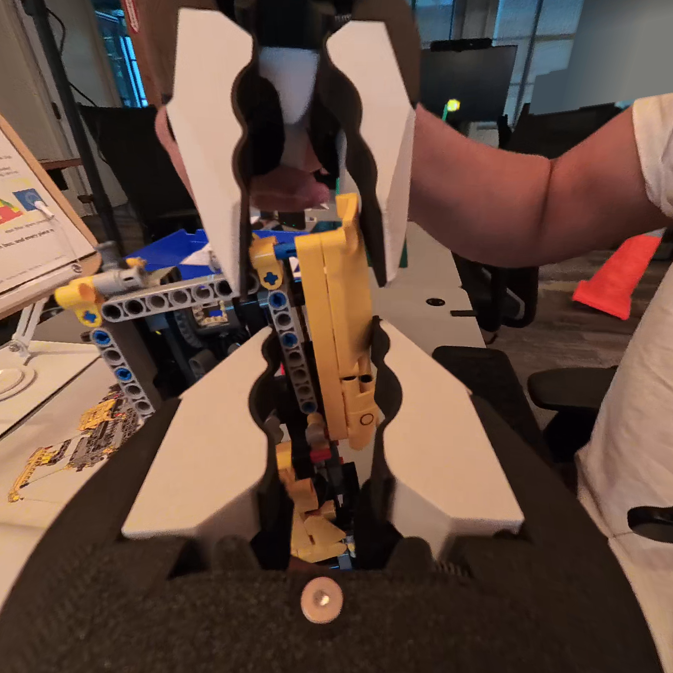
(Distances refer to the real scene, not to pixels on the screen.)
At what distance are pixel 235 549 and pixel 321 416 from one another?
0.091 metres

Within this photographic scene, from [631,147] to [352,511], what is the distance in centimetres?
34.2

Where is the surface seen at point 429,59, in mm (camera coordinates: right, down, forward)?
(1306, -3895, 5256)

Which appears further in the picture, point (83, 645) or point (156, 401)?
point (156, 401)

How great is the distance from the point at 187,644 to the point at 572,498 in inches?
2.76

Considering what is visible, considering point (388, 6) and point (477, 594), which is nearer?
point (477, 594)

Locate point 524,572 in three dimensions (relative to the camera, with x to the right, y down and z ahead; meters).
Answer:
(0.030, 0.038, 0.055)

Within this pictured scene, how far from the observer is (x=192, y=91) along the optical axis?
11.6 cm

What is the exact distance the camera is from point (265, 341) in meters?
0.118

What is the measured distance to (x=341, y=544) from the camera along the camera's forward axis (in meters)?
0.160

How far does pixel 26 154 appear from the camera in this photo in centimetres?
45.6

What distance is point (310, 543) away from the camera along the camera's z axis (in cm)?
15.9

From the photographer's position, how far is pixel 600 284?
6.931 ft

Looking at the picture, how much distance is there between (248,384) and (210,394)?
0.010 m

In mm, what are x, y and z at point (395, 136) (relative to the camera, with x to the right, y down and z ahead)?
(19, -66, 123)

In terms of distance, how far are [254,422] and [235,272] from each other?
4.8cm

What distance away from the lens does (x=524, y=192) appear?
0.319 metres

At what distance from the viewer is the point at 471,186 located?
0.306 meters

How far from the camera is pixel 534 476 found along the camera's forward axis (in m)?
0.071

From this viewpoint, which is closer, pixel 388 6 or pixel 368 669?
pixel 368 669
